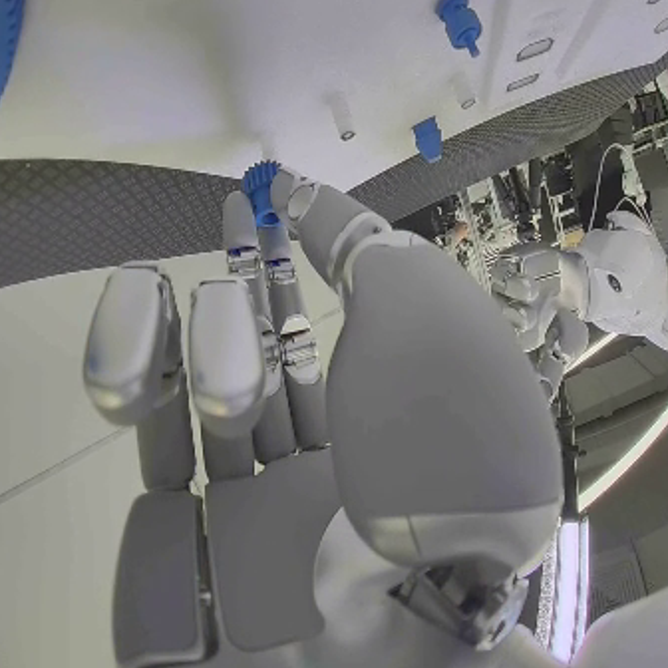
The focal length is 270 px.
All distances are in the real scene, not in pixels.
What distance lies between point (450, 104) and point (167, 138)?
0.580 feet

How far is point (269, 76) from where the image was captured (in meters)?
0.08

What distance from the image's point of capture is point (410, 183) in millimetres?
343

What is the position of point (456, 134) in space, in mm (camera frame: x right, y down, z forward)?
(120, -154, 216)

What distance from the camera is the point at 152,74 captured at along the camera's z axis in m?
0.06

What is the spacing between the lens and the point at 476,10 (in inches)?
2.71

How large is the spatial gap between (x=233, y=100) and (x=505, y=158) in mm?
473

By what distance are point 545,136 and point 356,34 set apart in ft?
1.38

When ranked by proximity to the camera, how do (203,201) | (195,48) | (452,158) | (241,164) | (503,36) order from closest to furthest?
1. (195,48)
2. (503,36)
3. (241,164)
4. (203,201)
5. (452,158)

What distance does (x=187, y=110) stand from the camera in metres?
0.08

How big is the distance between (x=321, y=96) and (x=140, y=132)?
0.08 metres

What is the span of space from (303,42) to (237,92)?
0.03 meters

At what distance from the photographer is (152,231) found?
7.14 inches

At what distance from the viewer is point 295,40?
0.07m

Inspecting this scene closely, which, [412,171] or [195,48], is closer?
[195,48]

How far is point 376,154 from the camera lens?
0.20m

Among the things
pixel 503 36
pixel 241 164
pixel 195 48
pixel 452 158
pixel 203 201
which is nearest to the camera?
pixel 195 48

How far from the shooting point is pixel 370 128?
6.12 inches

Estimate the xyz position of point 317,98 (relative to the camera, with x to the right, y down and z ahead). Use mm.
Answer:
(-9, -90, 109)

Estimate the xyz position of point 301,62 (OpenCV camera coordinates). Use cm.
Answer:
(-1.4, -8.4, 8.3)

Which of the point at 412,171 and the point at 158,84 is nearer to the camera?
the point at 158,84

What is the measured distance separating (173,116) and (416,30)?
10.5 centimetres
